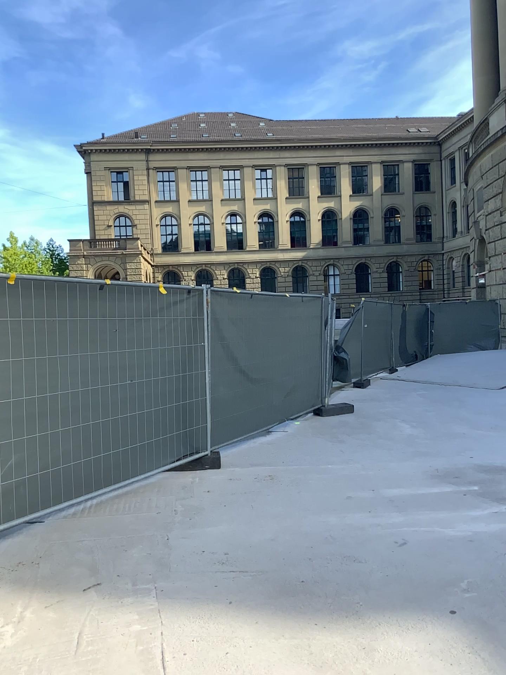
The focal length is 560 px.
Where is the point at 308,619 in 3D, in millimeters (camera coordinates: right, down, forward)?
(300, 1537, 2975)

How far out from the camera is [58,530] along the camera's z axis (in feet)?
13.8

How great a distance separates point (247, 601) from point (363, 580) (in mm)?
737

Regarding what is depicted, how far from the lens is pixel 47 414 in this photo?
4.59m

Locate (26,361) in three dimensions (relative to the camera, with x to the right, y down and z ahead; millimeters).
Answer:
(-1810, 250, 4496)

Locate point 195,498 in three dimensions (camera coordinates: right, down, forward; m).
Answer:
(-0.50, 1.48, 4.92)

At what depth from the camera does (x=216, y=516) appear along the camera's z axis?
14.7 feet

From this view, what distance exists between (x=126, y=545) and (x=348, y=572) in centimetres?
155

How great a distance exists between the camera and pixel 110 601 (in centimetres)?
318

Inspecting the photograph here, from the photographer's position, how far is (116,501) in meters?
4.86

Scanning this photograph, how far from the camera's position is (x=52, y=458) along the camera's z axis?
4.56m

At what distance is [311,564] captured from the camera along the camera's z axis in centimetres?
362

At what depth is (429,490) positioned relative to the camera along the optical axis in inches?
195

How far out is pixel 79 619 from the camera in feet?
9.82

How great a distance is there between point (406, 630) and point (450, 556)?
39.5 inches
